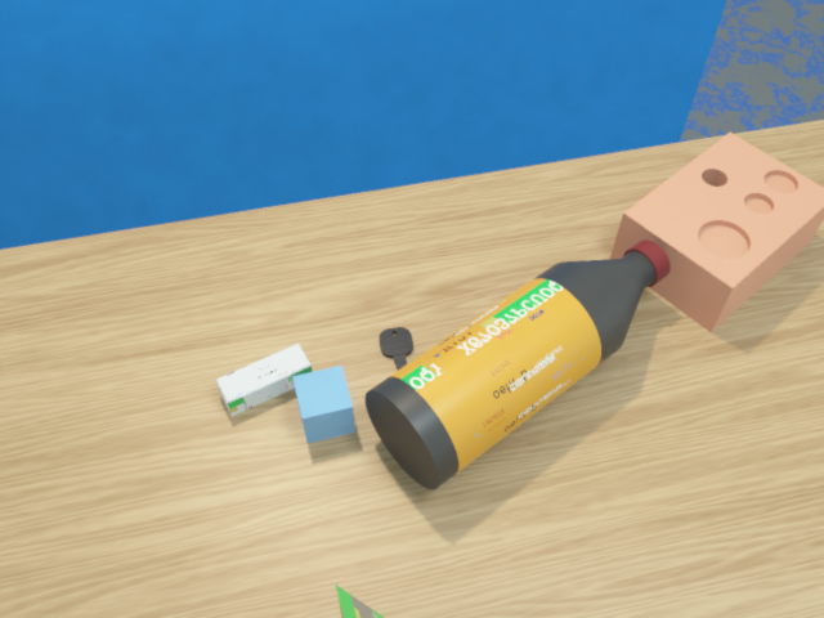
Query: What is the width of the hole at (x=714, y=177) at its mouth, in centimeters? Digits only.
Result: 1.8
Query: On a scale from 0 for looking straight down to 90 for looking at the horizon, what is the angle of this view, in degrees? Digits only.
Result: 37
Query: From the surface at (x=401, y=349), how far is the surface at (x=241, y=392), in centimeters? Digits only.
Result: 11.0
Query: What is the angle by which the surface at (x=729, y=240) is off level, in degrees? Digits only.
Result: 0
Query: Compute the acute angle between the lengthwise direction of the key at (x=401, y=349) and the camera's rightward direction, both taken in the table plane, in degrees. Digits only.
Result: 80
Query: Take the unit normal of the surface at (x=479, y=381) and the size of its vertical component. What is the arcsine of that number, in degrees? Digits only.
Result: 69
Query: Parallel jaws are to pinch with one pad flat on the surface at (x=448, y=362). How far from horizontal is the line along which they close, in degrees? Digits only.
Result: 76
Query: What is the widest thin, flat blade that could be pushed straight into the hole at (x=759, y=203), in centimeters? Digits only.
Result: 2.1
